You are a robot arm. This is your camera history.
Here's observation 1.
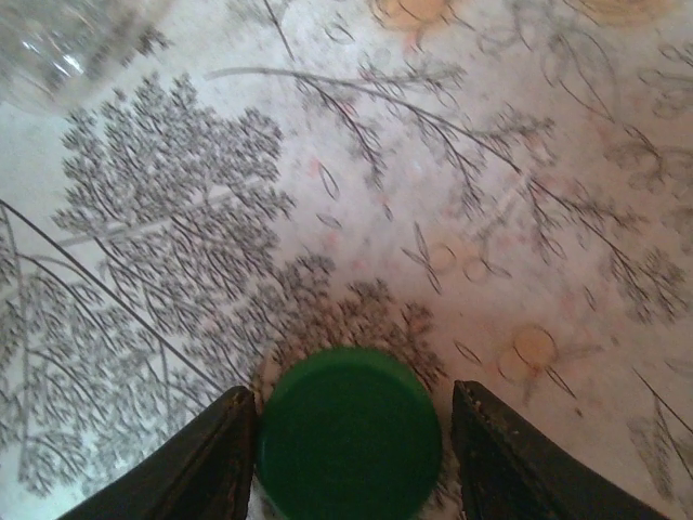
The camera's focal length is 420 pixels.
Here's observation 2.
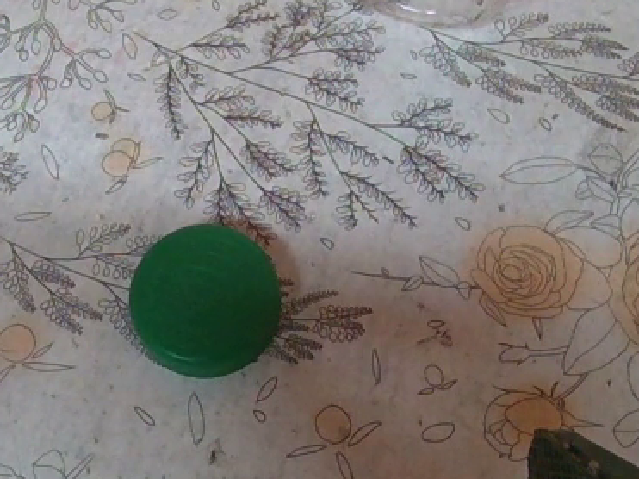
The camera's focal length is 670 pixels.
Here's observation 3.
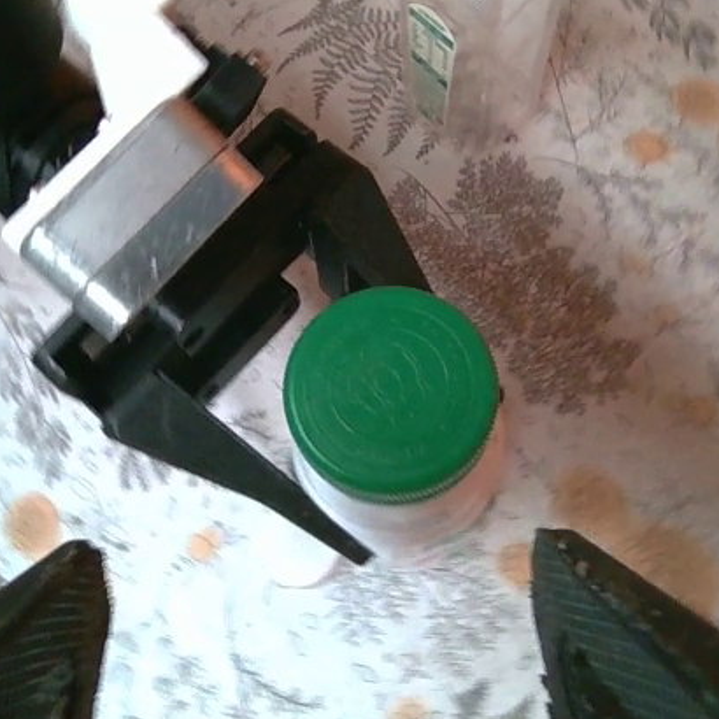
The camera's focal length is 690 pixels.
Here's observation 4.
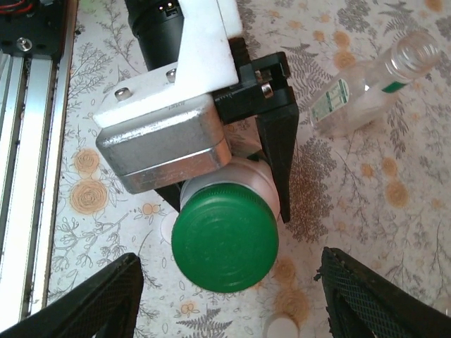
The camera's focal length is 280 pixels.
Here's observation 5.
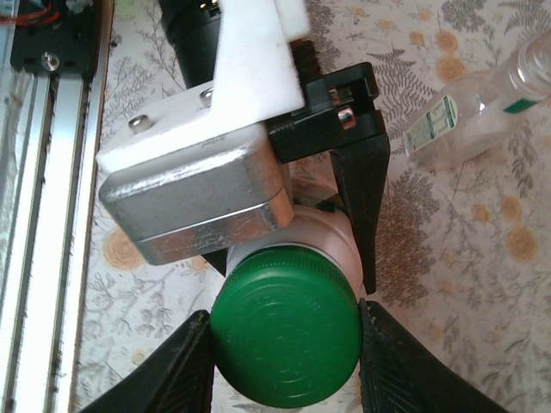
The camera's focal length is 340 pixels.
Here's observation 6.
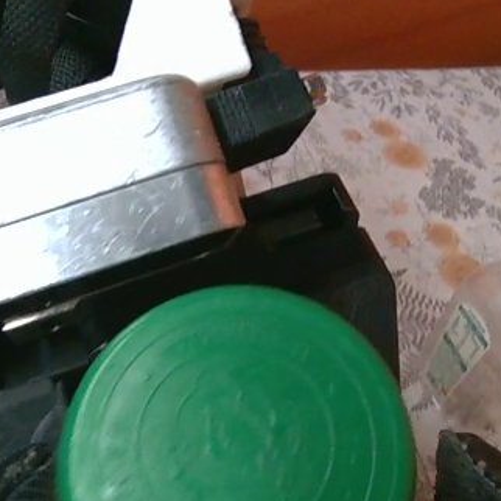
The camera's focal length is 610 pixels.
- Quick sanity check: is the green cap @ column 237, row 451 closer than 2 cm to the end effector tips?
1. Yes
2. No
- 2.
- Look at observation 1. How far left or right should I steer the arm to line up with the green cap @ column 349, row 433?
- Left 0.2 cm
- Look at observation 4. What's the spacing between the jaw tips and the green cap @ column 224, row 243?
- 0.8 cm
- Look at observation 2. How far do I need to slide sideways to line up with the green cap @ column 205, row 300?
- Left 0.8 cm
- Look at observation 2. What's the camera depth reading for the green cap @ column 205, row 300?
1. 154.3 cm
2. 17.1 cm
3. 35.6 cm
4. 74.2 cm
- 2.
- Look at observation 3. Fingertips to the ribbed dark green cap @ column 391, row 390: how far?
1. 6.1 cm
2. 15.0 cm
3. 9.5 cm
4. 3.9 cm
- 4.
